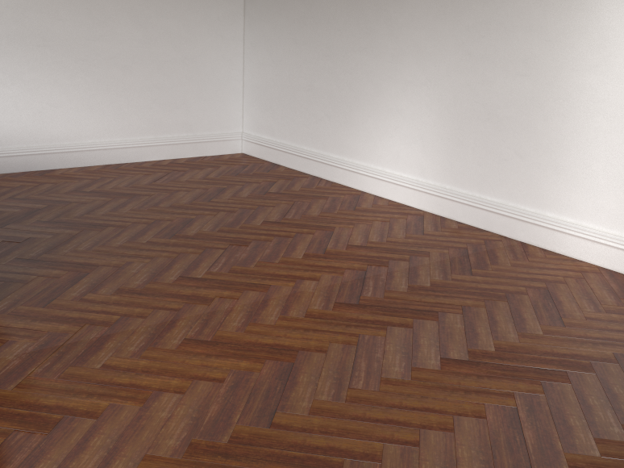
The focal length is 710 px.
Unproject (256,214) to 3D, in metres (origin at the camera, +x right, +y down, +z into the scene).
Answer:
(-0.45, -0.16, 5.80)

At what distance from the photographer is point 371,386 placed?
3.13 meters

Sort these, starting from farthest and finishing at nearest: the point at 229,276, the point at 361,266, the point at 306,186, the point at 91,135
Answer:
the point at 91,135 → the point at 306,186 → the point at 361,266 → the point at 229,276

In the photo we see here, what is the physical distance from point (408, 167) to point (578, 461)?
3.89 meters

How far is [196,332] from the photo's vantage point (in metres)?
3.58

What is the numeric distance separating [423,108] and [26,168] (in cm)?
389

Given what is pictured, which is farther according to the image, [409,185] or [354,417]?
[409,185]

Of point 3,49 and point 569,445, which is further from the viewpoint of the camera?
point 3,49

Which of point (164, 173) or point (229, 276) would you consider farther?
point (164, 173)

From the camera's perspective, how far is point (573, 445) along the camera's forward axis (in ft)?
9.02

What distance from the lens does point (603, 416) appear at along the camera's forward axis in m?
2.97

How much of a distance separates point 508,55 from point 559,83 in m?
0.49

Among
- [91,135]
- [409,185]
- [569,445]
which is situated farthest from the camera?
[91,135]

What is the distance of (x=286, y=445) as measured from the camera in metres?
2.65

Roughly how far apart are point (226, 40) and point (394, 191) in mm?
2894

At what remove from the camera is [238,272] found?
14.6 ft

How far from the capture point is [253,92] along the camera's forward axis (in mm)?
8091

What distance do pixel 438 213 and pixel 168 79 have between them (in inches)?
134

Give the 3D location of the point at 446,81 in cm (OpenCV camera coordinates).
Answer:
(107, -122, 579)

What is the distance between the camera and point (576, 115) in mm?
4917

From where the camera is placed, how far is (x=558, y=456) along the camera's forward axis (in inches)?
105

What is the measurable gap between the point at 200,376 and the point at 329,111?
172 inches

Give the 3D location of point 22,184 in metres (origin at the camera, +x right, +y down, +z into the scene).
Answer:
(-2.64, -0.45, 6.45)
